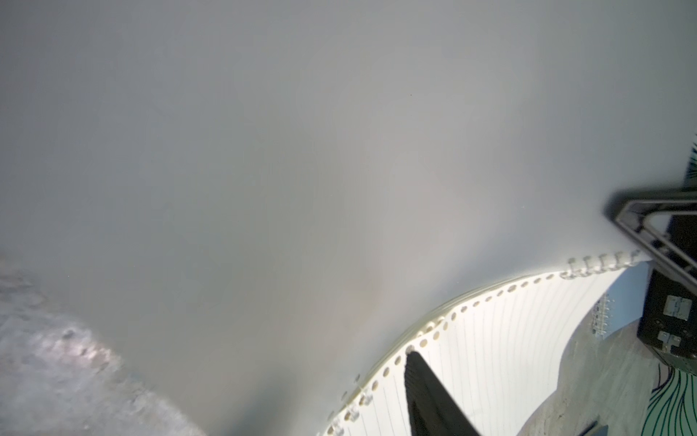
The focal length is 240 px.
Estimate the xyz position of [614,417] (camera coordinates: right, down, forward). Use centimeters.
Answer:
(41.0, 27.8, 36.9)

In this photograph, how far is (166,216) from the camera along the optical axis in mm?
92

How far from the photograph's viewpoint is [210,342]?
0.343 ft

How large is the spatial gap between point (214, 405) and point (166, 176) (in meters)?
0.09

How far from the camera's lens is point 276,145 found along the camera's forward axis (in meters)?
0.10

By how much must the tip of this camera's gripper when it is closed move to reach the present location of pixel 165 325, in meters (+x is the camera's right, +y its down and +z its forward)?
(-0.071, -0.012, 0.001)

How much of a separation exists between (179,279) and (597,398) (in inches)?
20.13

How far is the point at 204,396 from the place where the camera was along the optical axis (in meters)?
0.10

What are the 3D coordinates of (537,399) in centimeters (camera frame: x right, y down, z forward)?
(18.4, 15.9, 23.2)

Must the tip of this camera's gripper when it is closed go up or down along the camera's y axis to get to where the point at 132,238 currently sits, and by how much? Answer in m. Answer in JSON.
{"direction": "up", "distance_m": 0.044}

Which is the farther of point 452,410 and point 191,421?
point 191,421

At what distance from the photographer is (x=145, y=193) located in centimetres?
8.8

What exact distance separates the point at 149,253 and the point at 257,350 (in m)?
0.06

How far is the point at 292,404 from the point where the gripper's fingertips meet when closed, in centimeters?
5.5

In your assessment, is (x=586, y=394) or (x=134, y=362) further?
(x=586, y=394)

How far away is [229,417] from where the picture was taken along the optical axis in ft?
0.36

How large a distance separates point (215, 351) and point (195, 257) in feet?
0.13

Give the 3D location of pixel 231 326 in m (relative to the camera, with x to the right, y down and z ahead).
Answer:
(-0.050, 0.044, 0.108)

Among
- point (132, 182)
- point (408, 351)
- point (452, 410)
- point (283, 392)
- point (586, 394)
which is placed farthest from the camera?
point (586, 394)

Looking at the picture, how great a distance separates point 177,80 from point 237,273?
0.07 metres

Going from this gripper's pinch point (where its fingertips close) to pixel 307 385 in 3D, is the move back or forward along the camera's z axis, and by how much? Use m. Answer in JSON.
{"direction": "forward", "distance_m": 0.032}

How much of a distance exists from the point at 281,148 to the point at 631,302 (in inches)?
21.18

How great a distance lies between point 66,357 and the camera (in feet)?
0.28

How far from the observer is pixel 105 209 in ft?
0.27

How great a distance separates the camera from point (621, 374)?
366 mm

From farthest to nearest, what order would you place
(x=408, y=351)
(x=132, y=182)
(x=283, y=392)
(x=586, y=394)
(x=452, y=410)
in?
(x=586, y=394), (x=408, y=351), (x=283, y=392), (x=132, y=182), (x=452, y=410)
